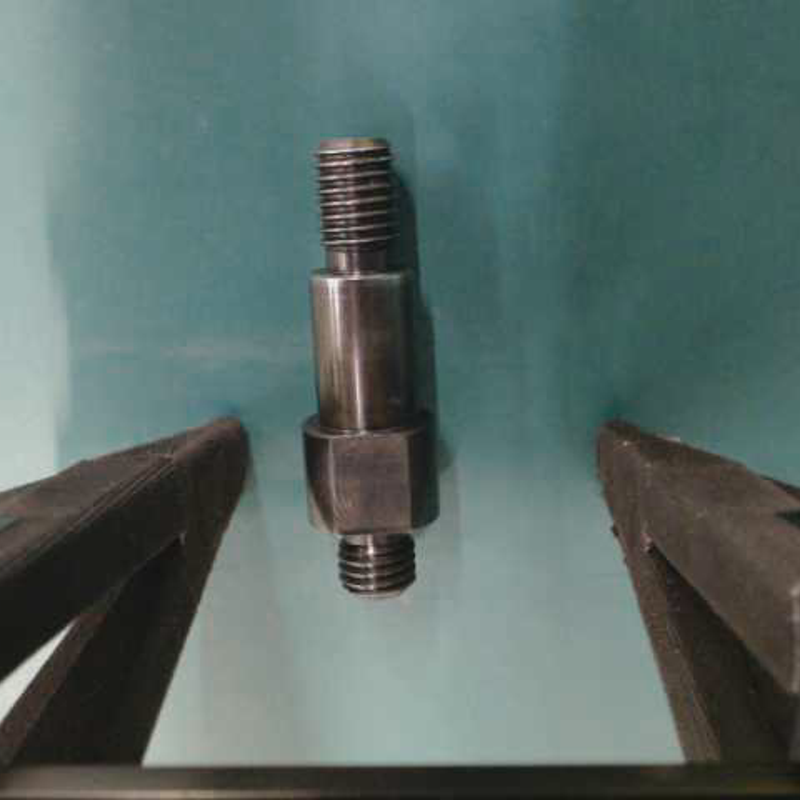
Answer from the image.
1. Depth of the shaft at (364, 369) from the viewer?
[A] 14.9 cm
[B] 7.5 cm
A
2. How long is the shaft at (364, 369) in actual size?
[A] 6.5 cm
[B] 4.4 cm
A
